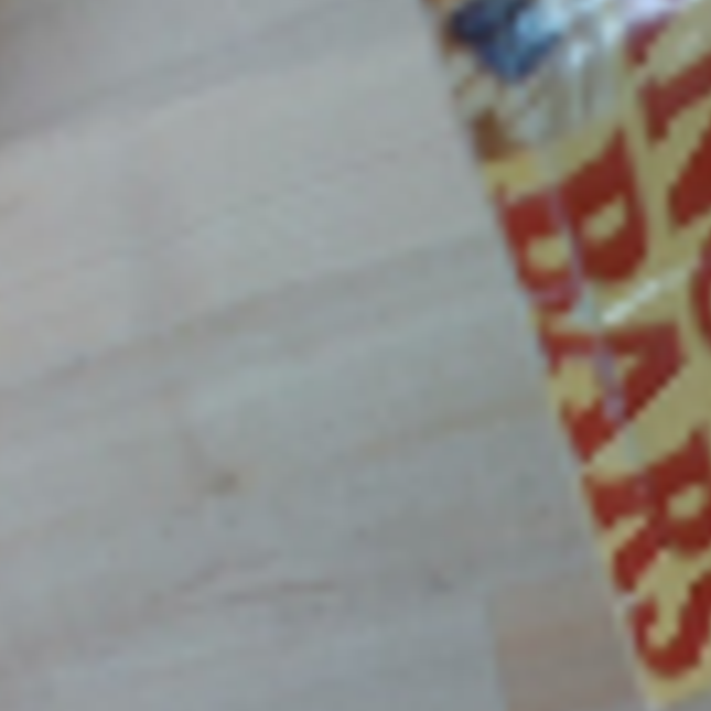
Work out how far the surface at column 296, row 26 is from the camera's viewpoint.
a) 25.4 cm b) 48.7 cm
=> a
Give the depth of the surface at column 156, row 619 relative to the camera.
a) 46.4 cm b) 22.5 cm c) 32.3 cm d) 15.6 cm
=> c
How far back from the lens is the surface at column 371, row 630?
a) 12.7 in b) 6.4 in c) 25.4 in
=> a
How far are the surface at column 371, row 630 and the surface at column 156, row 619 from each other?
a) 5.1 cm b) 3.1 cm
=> a
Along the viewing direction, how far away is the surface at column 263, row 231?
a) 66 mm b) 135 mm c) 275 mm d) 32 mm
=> c
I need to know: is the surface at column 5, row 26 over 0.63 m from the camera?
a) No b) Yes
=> a
